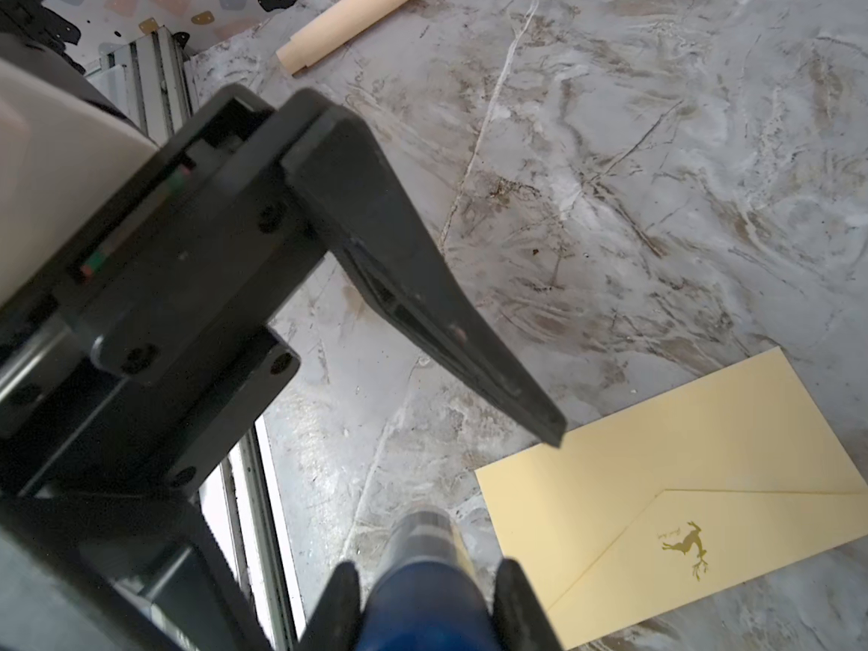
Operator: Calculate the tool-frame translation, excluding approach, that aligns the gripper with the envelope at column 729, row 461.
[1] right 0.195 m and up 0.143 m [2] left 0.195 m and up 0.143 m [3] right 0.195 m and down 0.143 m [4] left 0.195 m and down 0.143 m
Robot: 3
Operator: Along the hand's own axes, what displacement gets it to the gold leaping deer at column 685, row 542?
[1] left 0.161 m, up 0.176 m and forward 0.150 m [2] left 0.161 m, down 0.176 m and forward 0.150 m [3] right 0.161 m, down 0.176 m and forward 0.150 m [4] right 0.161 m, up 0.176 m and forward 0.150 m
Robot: 3
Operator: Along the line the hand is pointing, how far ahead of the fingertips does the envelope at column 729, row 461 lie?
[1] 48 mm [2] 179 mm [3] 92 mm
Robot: 2
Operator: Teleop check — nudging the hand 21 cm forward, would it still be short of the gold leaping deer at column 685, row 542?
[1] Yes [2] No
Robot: 2
